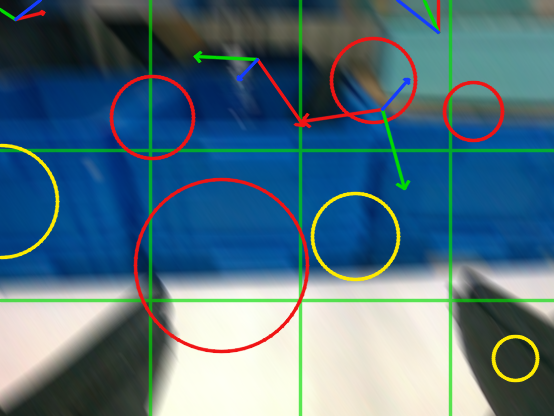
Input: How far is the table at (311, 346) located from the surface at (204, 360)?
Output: around 4.6in
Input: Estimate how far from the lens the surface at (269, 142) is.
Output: around 15.7in
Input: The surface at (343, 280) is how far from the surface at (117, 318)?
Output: around 16.6in
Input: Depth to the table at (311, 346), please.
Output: around 15.4in
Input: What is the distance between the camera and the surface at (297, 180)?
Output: around 16.9in
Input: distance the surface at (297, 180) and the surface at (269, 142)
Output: around 2.4in
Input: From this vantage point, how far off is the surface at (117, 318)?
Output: around 3.3in
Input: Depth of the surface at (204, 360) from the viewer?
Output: around 14.7in
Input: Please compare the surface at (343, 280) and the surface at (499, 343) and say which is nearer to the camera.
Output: the surface at (499, 343)
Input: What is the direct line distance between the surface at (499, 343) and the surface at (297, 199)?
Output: around 14.5in
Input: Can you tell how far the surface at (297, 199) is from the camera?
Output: around 17.4in
